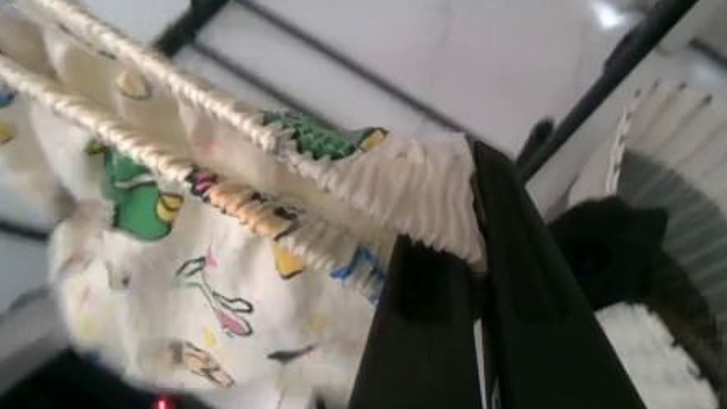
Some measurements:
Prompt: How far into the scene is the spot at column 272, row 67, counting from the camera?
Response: 108.5 cm

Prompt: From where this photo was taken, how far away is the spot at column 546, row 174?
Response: 106.4 cm

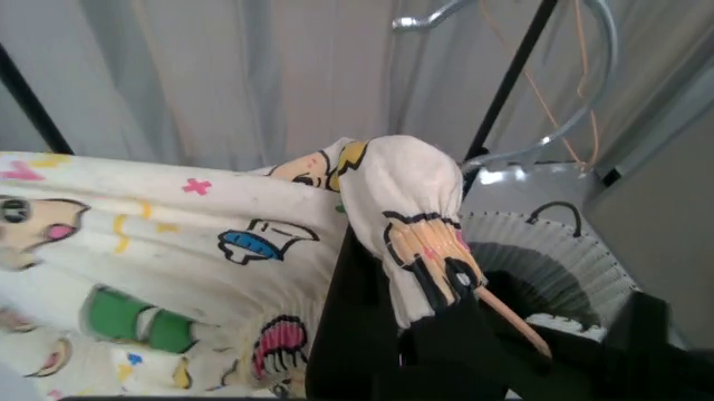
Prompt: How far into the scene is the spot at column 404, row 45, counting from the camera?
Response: 123.8 cm

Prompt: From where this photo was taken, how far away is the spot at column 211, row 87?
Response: 124.7 cm

